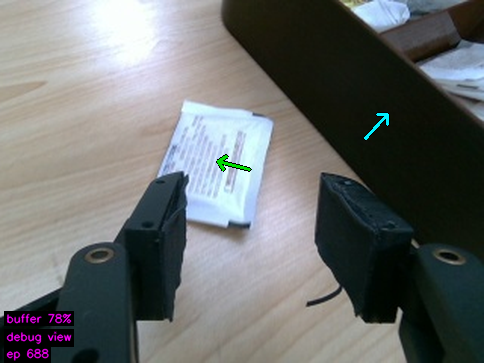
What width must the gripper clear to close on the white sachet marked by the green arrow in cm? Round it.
5 cm or so.
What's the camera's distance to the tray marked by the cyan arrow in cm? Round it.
About 14 cm from the camera.
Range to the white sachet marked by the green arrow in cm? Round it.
Its depth is about 16 cm.
